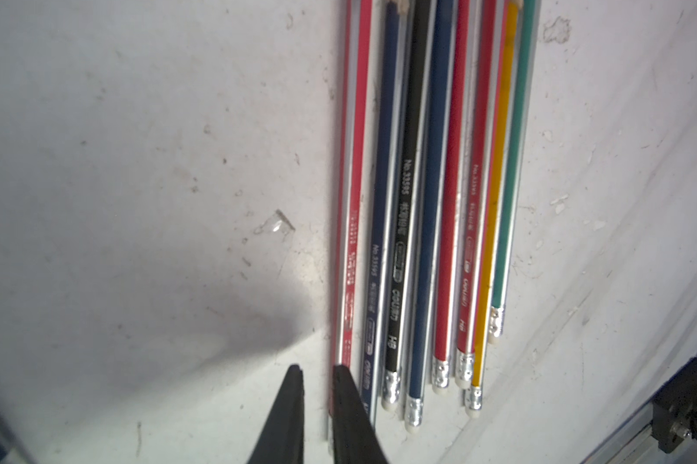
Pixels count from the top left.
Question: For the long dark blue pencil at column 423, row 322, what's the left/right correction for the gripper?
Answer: right: 42mm

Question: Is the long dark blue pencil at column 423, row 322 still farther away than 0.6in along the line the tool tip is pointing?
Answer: yes

